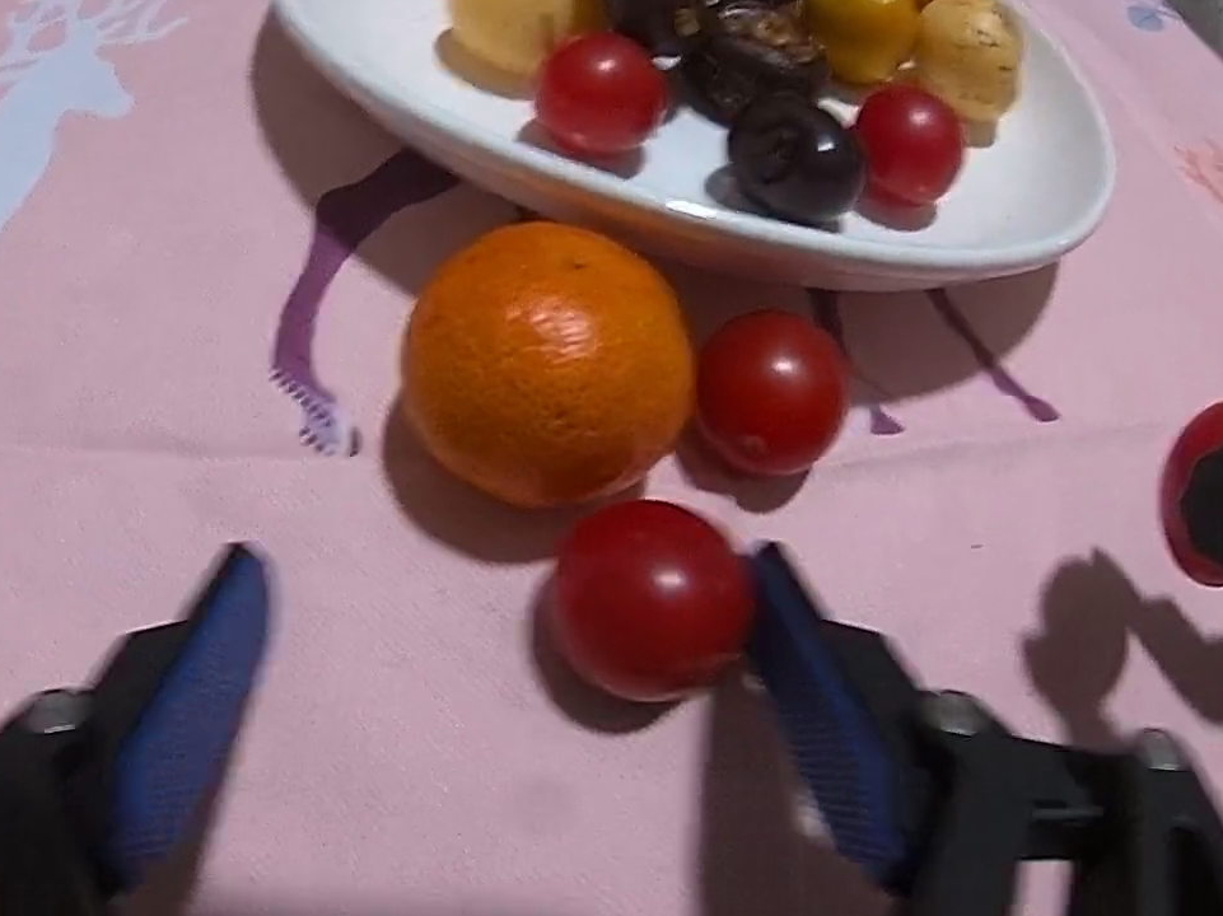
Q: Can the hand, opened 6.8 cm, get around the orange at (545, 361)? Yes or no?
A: yes
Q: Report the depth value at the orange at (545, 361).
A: 11.0 cm
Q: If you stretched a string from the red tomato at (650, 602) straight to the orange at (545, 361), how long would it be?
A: 3.7 cm
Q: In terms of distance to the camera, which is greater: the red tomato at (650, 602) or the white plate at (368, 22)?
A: the white plate
